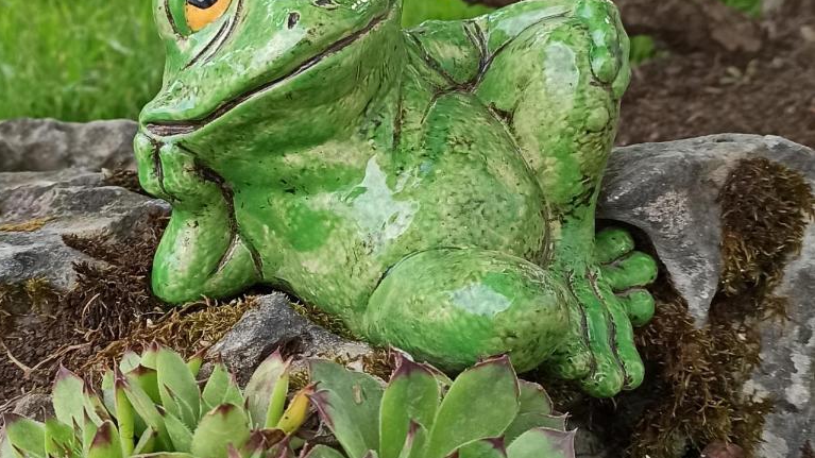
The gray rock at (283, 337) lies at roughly 28.4 inches from the camera.
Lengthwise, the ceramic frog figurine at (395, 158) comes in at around 9.6 inches.
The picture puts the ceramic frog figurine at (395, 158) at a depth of 28.3 inches.
